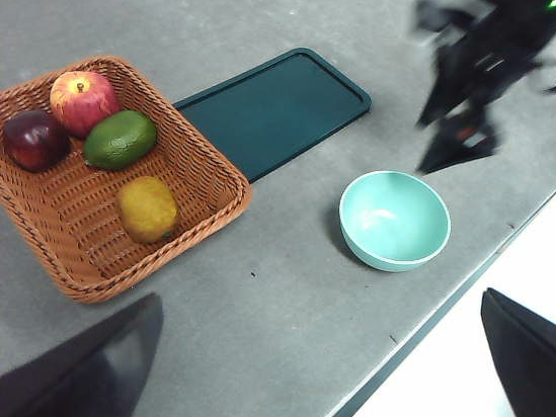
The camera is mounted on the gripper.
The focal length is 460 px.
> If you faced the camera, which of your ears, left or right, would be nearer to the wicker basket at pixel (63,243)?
right
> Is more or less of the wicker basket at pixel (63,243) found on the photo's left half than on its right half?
more
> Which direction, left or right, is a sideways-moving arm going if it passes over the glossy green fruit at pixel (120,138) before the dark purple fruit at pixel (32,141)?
left
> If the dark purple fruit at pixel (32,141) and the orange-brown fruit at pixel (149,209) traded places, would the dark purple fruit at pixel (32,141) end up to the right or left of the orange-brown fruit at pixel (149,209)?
right
